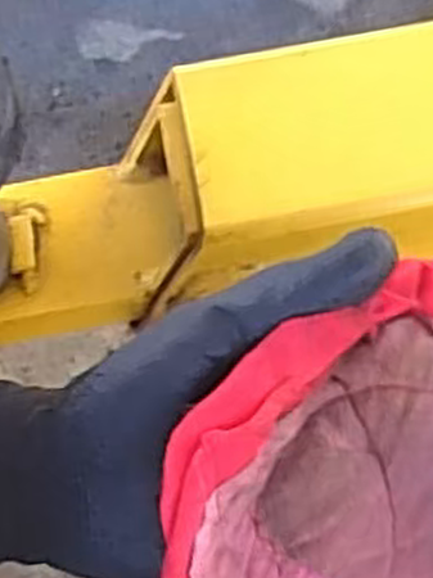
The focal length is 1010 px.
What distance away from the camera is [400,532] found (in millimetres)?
325

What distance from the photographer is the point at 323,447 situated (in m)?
0.322

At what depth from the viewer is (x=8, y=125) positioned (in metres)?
0.404

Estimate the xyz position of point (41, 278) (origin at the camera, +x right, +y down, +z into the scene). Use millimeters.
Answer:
(-88, -5, 513)

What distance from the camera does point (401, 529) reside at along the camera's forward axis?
1.067ft

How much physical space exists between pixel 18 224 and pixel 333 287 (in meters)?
0.256

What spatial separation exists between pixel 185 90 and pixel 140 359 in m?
0.206

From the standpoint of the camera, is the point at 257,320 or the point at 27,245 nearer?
the point at 257,320

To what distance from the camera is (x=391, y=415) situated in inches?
12.73

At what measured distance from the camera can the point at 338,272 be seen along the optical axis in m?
0.308

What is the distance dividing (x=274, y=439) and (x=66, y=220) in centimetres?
24.8

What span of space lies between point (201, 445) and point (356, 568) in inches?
2.86

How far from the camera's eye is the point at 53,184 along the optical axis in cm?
54.0

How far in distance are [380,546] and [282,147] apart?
0.687 feet

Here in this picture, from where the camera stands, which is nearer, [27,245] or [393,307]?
[393,307]

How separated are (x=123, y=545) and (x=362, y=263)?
12.4 cm

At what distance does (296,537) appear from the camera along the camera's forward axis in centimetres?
32.4

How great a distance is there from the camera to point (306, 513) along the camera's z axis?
0.320 m

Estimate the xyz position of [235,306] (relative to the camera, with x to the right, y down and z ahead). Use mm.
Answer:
(6, 6, 313)

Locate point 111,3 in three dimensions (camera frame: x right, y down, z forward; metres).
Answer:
(-0.210, -0.573, 2.047)
